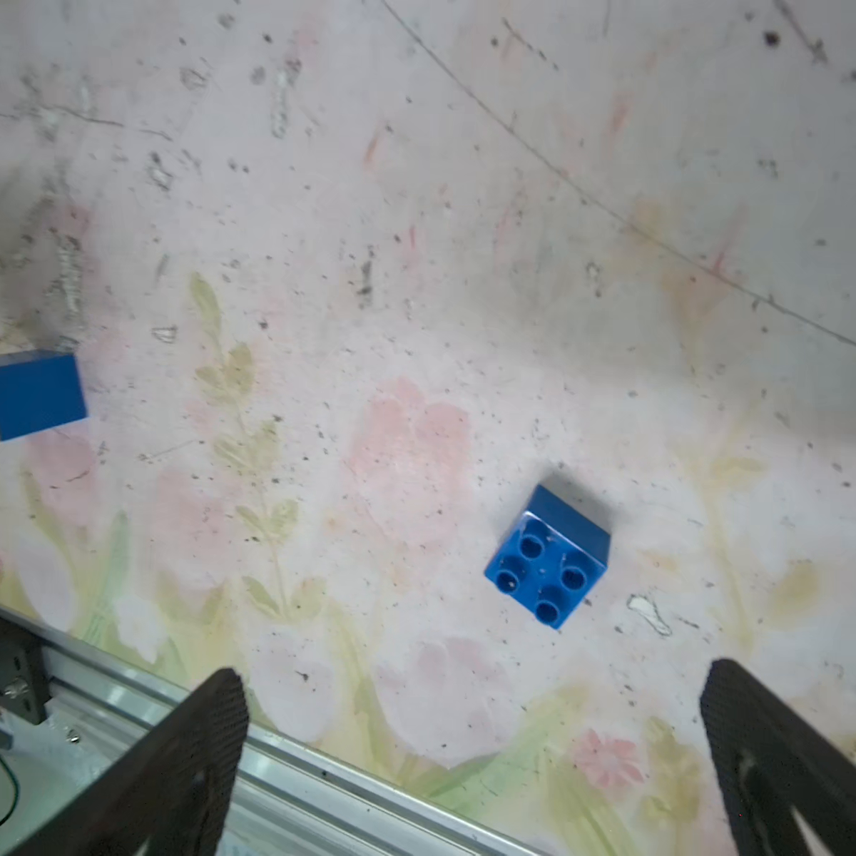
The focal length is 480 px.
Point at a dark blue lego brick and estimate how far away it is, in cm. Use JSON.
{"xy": [549, 563], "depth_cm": 16.2}
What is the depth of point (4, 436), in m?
0.217
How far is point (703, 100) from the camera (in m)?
0.130
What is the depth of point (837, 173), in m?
0.124
